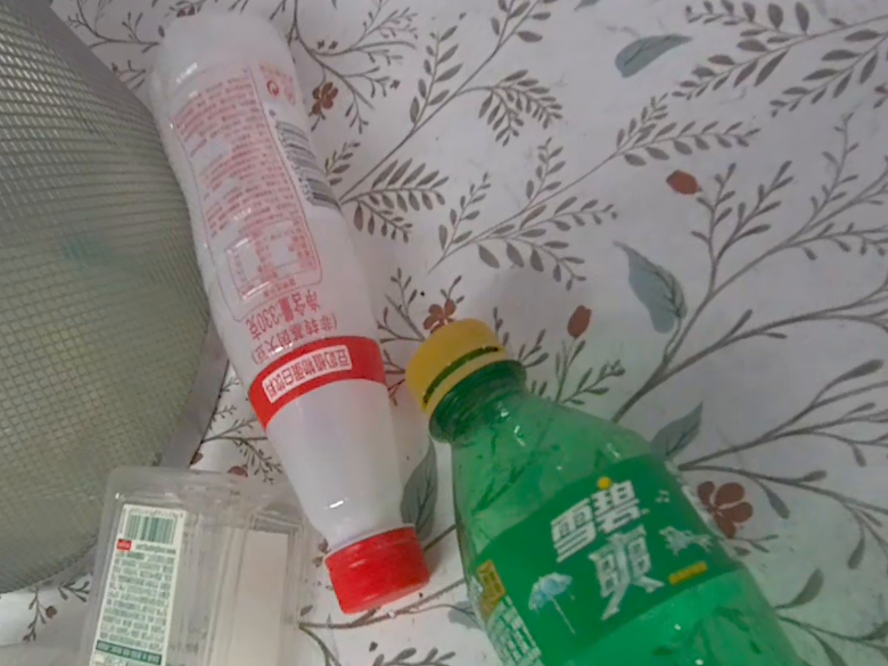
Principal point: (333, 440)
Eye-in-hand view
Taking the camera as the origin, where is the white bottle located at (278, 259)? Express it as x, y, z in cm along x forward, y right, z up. 24.3, -1.8, 5.3
